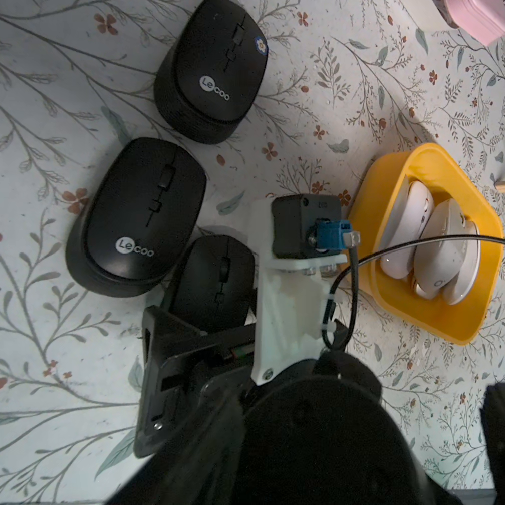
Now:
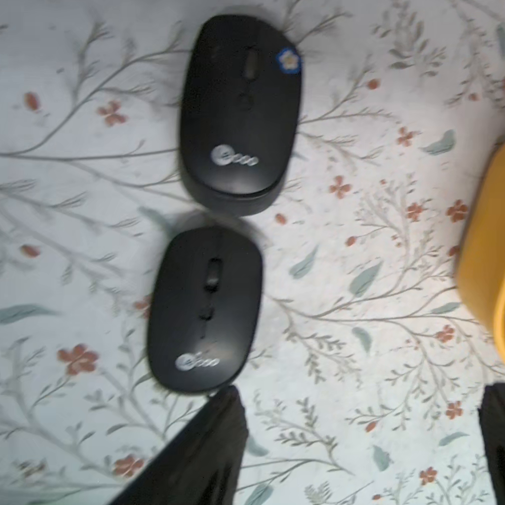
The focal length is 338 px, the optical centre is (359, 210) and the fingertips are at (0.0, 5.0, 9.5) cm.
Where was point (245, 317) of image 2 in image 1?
[185, 225]
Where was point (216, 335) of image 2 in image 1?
[158, 229]
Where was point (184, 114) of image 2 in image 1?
[180, 46]
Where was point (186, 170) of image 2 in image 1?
[173, 84]
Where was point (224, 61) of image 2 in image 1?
[220, 24]
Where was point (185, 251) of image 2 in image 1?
[144, 151]
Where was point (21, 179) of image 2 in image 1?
out of view
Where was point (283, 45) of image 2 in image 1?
[259, 34]
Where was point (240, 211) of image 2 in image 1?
[201, 134]
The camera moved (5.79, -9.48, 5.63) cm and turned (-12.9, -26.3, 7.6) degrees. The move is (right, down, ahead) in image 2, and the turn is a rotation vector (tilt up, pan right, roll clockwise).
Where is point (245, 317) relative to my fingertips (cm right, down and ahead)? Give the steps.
Same point in image 1: (185, 225)
Lens distortion: small
With the camera's turn undone = (185, 225) rotated by (12.9, 26.3, -7.6) degrees = (351, 161)
Parallax in y = 161 - 317 = -156 px
Pixels from centre = 161 - 210 = -49 px
Depth = (focal length · move down - pixels from centre · move ahead) / parallax = (338 · (-9.48) - (-49) · 5.63) / (-156) = (-3204.24 - (-275.87)) / (-156) = -2928.37 / (-156) = 18.8 cm
Right of the camera ≈ -6.3 cm
Down from the camera ≈ 5.6 cm
Offset = (right, down, depth) - fingertips = (-6.3, 5.6, 18.8) - (0.0, 5.0, 9.5) = (-6.3, 0.6, 9.3) cm
Between the fingers? no
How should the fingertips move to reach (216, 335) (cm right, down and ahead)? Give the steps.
Same point in image 1: (158, 229)
Lens distortion: small
With the camera's turn undone = (158, 229) rotated by (12.9, 26.3, -7.6) degrees = (331, 167)
Parallax in y = 167 - 335 = -168 px
Pixels from centre = 167 - 210 = -43 px
Depth = (focal length · move down - pixels from centre · move ahead) / parallax = (338 · (-9.48) - (-43) · 5.63) / (-168) = (-3204.24 - (-242.09)) / (-168) = -2962.15 / (-168) = 17.6 cm
Right of the camera ≈ -7.5 cm
Down from the camera ≈ 6.1 cm
Offset = (right, down, depth) - fingertips = (-7.5, 6.1, 17.6) - (0.0, 5.0, 9.5) = (-7.5, 1.1, 8.1) cm
Between the fingers? no
